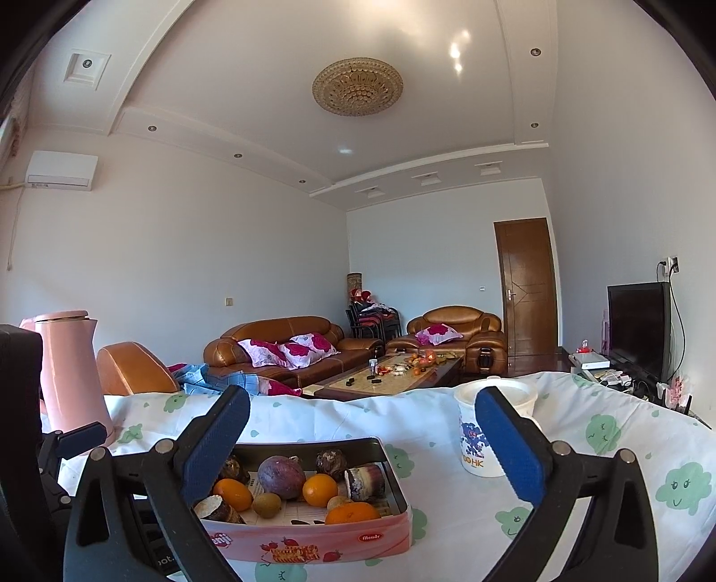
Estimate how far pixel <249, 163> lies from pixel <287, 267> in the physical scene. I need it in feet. about 5.0 feet
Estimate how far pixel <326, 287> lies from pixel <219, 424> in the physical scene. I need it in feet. about 14.3 feet
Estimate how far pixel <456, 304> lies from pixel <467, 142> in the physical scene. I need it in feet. about 8.0 feet
